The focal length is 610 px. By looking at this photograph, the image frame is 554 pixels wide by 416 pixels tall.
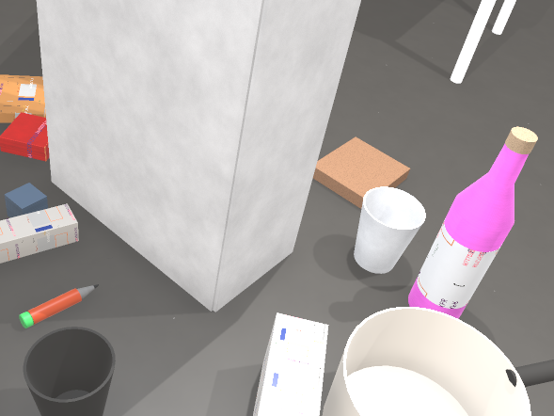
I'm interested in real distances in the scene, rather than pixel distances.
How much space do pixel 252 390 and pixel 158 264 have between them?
0.735ft

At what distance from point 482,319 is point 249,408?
37.7cm

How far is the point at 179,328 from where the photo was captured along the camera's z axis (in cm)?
78.1

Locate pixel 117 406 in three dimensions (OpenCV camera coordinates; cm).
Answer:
(-18.0, 22.3, 68.6)

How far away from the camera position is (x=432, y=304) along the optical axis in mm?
841

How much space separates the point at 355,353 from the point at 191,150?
1.012ft

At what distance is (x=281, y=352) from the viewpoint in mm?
658

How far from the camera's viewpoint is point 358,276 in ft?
2.979

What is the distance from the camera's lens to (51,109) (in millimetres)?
848

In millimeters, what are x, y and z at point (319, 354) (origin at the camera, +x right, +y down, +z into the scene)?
(46, 158, 665)

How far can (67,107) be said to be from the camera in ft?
2.684

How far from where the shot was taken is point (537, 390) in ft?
2.656

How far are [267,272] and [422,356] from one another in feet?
0.797

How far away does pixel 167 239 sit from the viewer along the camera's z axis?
31.52 inches

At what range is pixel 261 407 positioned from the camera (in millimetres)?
605

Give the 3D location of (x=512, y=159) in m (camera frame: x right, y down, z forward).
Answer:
(0.267, -0.055, 0.703)
